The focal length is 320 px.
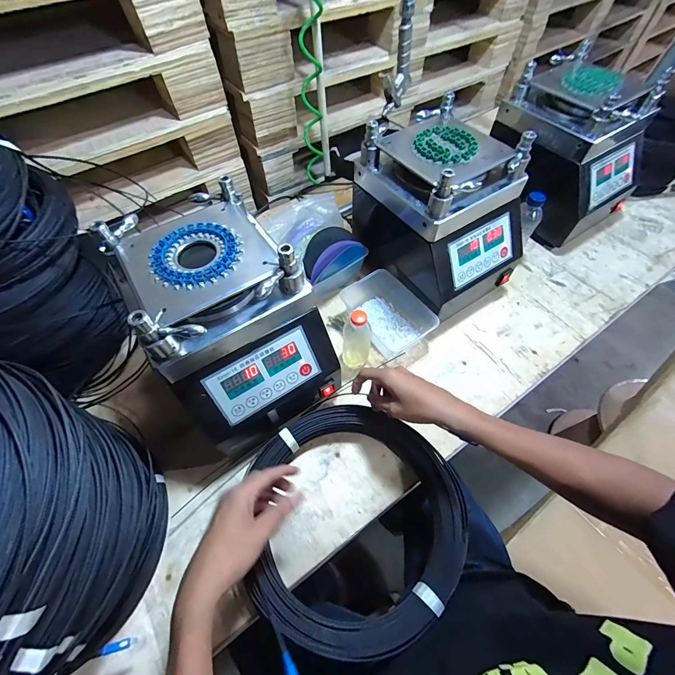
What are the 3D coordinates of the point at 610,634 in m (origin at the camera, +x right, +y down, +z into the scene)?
(0.212, 0.231, 0.251)

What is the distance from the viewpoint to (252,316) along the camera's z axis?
1.362 ft

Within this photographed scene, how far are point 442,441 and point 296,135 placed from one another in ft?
2.913

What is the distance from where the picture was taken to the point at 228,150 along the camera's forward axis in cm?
85.6

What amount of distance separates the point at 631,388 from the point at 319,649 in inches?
50.33

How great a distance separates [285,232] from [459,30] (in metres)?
1.086

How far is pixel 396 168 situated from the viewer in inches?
22.33

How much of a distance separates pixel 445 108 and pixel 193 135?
582mm

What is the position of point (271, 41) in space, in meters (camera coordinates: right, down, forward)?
(-0.151, -0.680, 0.741)

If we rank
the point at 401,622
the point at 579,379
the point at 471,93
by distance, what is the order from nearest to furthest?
1. the point at 401,622
2. the point at 471,93
3. the point at 579,379

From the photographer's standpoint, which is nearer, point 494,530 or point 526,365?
point 494,530

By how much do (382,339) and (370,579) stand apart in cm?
83.1

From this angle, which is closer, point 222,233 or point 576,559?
point 222,233

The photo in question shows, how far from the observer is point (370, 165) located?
1.917 ft

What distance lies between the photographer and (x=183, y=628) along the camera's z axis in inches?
11.30

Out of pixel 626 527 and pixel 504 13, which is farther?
pixel 504 13

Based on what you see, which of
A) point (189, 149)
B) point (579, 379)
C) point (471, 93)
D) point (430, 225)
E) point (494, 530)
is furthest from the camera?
point (579, 379)

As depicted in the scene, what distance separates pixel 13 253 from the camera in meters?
0.470

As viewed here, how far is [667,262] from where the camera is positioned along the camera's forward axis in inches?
30.81

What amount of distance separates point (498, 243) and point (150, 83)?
2.812 ft

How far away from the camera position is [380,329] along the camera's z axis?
665mm

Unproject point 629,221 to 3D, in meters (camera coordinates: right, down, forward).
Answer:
(0.772, -0.307, 0.853)

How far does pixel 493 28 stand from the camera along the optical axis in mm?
1076
